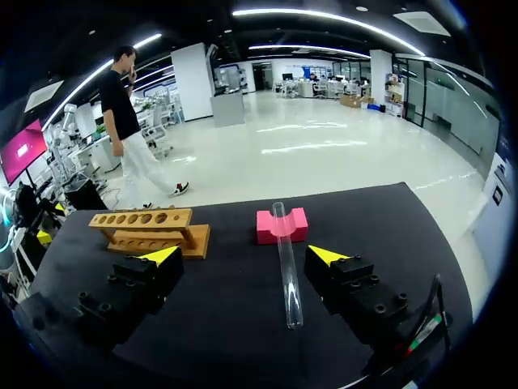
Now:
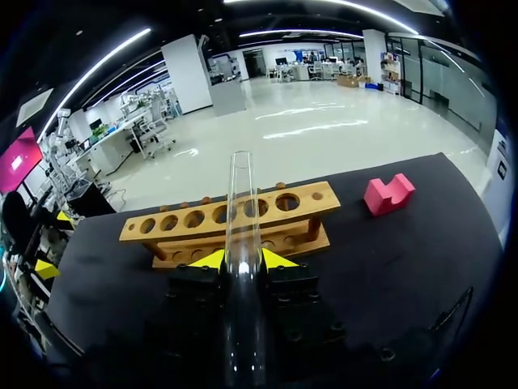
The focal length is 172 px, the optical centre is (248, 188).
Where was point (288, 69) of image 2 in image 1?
[293, 85]
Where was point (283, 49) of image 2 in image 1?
[292, 65]
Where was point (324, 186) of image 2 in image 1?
[187, 212]
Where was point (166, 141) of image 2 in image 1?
[164, 147]
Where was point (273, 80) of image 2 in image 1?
[278, 95]
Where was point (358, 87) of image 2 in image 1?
[361, 107]
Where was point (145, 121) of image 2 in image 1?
[146, 124]
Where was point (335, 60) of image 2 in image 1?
[341, 79]
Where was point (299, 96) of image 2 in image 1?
[301, 113]
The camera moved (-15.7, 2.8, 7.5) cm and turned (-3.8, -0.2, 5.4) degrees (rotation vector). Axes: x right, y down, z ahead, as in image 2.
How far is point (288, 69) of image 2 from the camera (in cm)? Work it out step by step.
Same point in image 1: (293, 85)
Lens distortion: too large to triangulate
Depth by eye ~ 495.2 cm
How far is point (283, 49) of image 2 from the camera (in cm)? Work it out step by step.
Same point in image 1: (292, 65)
Lens distortion: too large to triangulate
Depth by eye ~ 479.8 cm
